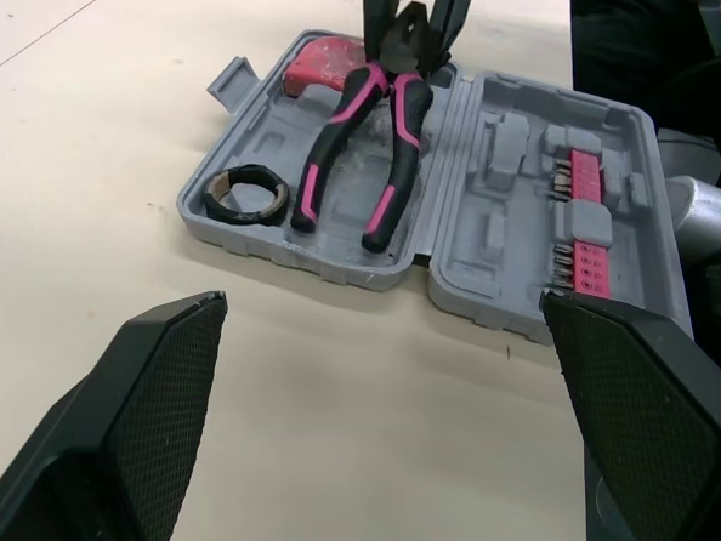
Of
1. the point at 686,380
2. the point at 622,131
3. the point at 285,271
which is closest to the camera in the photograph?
the point at 686,380

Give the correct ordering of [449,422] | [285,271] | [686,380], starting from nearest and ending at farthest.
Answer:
[686,380]
[449,422]
[285,271]

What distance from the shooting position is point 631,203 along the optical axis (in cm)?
26.5

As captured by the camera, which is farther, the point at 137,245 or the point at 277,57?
the point at 277,57

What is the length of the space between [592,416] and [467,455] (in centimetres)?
10.9

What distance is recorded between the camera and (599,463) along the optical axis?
0.083 meters

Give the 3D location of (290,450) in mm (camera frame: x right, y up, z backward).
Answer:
(-27, -68, -180)

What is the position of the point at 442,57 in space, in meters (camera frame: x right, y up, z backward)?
(0.044, 0.115, -0.259)

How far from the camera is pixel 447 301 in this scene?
213 millimetres

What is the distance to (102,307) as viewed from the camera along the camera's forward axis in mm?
210

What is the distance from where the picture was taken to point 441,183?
258 mm

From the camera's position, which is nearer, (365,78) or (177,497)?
(177,497)

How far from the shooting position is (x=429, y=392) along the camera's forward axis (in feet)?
0.649

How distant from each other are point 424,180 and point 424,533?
172 mm

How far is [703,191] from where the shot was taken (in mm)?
376

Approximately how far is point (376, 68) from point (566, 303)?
0.198 metres

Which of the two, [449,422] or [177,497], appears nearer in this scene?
[177,497]

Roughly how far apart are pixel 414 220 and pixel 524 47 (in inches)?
9.30

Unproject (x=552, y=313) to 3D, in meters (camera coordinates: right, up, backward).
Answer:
(0.041, -0.009, -0.102)

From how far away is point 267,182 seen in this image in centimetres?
24.6

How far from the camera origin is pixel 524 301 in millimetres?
220

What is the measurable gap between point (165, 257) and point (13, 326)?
6.9cm

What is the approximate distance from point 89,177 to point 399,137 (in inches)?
6.77
